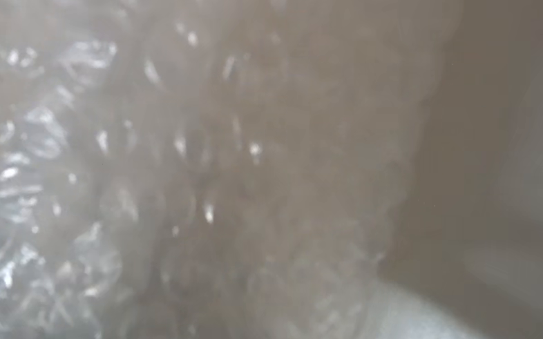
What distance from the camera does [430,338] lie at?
0.13 meters

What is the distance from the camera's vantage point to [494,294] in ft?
0.39

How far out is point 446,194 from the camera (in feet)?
0.40

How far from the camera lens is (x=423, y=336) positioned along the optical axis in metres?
0.13

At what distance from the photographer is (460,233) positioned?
0.12 meters

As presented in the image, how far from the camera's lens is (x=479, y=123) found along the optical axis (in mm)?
116

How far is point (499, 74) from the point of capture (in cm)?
11.3
